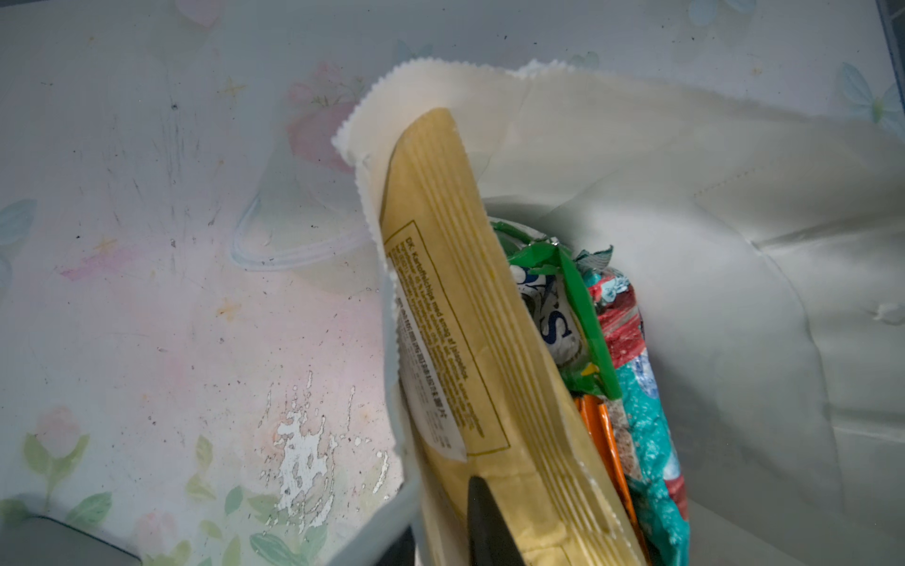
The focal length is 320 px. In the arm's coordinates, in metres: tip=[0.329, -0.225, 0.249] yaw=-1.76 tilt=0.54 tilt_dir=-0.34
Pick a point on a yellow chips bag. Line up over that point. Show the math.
Yellow chips bag: pixel (465, 319)
Where the gripper would land: (415, 376)
Error right in the picture ≈ 0.008 m
Error up in the picture ≈ 0.048 m
Picture right, in the arm's axes = (cos(yaw), sin(yaw)) = (cos(-1.76), sin(-1.76)) = (-0.188, -0.982)
Picture up, in the arm's axes = (-sin(yaw), cos(yaw)) = (0.982, -0.188)
Move = error right × picture right + error up × picture up = 0.008 × (-0.188, -0.982) + 0.048 × (0.982, -0.188) = (0.046, -0.017) m
Goal = tip + move = (0.329, -0.225) + (0.046, -0.017) = (0.375, -0.242) m
Distance to move = √(0.046² + (-0.017)²) = 0.049 m
Lined up to begin with (within 0.02 m)? 0.049 ≥ 0.02, so no
